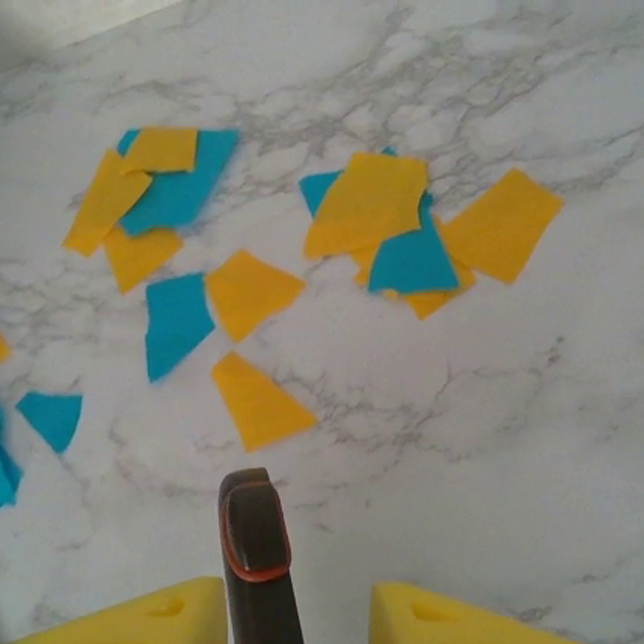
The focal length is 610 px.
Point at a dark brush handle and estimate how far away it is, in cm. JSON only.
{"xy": [251, 563], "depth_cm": 15.2}
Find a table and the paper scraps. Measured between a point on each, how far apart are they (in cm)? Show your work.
Table: pixel (604, 462), depth ≈ 26.5 cm
Paper scraps: pixel (251, 291), depth ≈ 35.4 cm
Offset in the image plane ≈ 18.3 cm
Depth offset = 35.4 − 26.5 = 8.9 cm
Total distance = √(offset in the image plane² + depth offset²) = √(18.3² + 8.9²) = 20.3 cm
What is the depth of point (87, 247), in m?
0.408
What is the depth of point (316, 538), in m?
0.292
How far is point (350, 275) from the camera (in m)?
0.338
